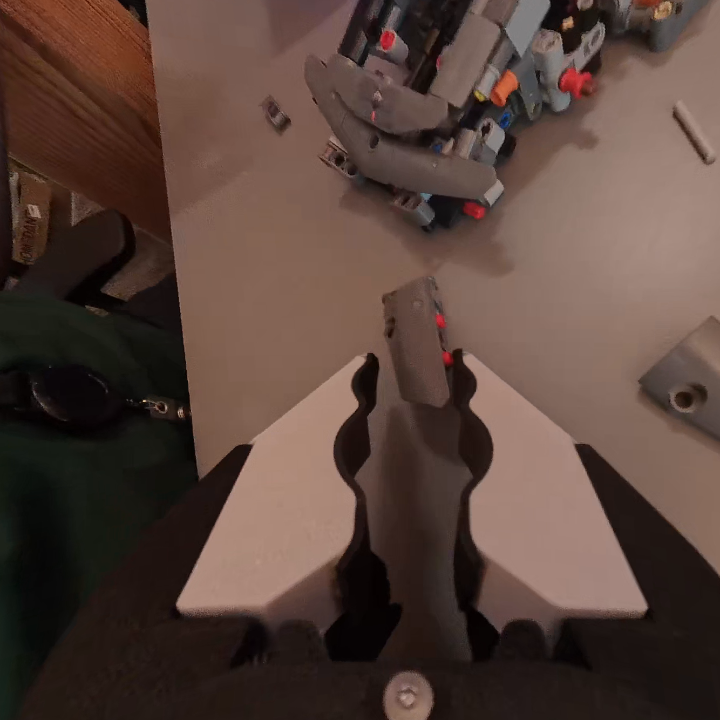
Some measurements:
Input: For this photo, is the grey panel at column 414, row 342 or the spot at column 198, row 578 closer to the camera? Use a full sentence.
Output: For the grey panel at column 414, row 342 versus the spot at column 198, row 578, closer to the camera is the spot at column 198, row 578.
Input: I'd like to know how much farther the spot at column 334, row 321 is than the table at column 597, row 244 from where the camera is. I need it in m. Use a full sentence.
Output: Along the viewing axis, the spot at column 334, row 321 lies beyond the table at column 597, row 244 by 0.056 m.
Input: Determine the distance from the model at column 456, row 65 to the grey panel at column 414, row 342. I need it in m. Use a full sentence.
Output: The distance from the model at column 456, row 65 to the grey panel at column 414, row 342 is 0.089 m.
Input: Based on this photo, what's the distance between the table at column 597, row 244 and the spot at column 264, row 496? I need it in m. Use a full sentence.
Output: The spot at column 264, row 496 lies at a distance from the table at column 597, row 244 of about 0.134 m.
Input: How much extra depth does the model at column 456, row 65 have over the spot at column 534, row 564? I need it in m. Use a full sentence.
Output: The model at column 456, row 65 is farther from the camera than the spot at column 534, row 564 by 0.082 m.
